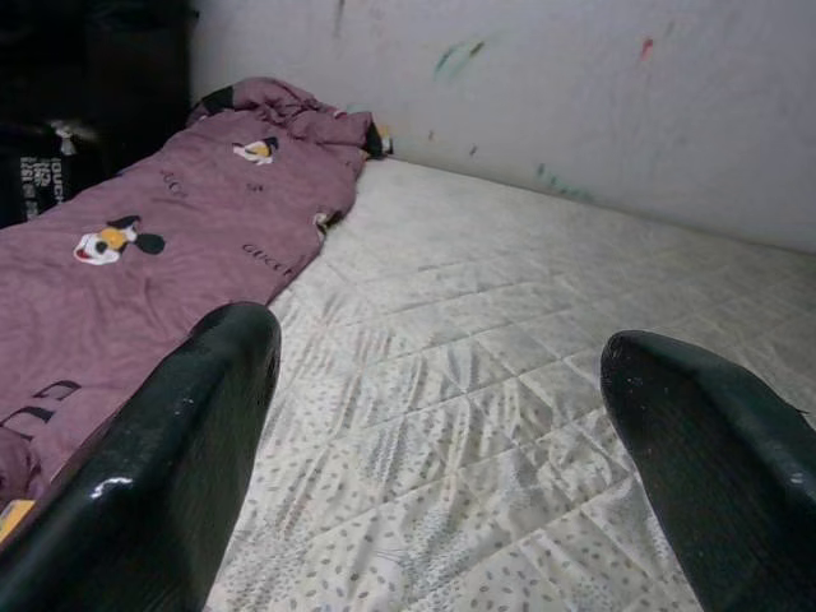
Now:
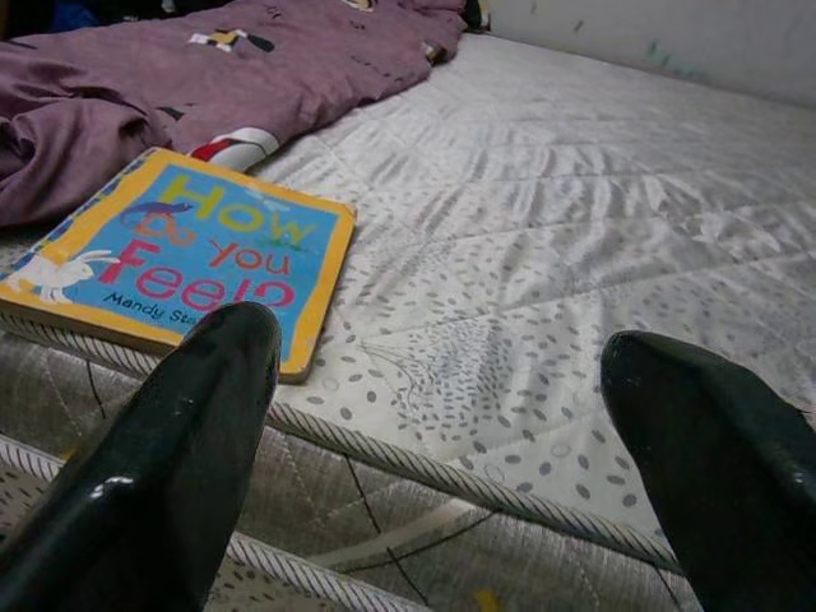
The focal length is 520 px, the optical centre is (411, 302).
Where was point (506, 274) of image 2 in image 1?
[353, 584]
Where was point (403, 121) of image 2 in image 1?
[286, 338]
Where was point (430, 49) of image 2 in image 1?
[323, 216]
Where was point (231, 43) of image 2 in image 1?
[120, 250]
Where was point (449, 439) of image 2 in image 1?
out of view
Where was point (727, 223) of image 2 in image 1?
[571, 444]
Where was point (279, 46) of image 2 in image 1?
[170, 244]
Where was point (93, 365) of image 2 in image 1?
out of view
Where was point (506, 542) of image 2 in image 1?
out of view
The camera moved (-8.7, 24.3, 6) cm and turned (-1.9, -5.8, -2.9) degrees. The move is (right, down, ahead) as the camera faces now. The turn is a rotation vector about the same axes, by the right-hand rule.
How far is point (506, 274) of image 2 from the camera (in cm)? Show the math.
In image 1: (353, 584)
Lens distortion: small
Without the rotation = (353, 584) rotated by (1.9, 5.8, 2.9) degrees = (393, 558)
Disparity in y = 558 - 274 = 284 px
Pixels from centre = 558 - 302 = 256 px
Depth = (focal length · move down - pixels from centre · move ahead) / disparity = (520 · 24.3 - 256 · 6) / 284 = (12636 - 1536) / 284 = 11100 / 284 = 39.1 cm
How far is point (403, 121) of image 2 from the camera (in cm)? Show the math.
In image 1: (286, 338)
Lens distortion: small
Without the rotation = (286, 338) rotated by (1.9, 5.8, 2.9) degrees = (339, 315)
Disparity in y = 315 - 121 = 194 px
Pixels from centre = 315 - 302 = 13 px
Depth = (focal length · move down - pixels from centre · move ahead) / disparity = (520 · 24.3 - 13 · 6) / 194 = (12636 - 78) / 194 = 12558 / 194 = 64.7 cm
